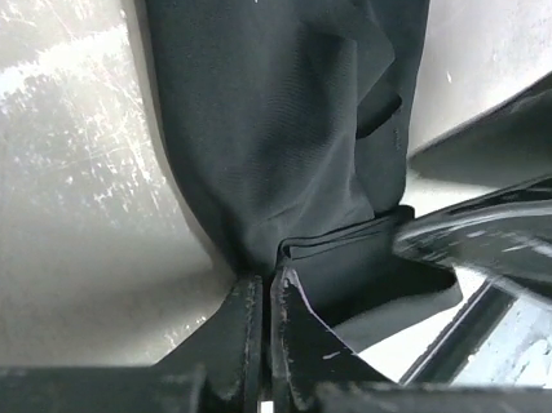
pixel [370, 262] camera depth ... 16.8 centimeters.
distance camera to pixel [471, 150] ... 17.0 centimeters.
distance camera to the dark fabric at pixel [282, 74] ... 13.4 centimeters.
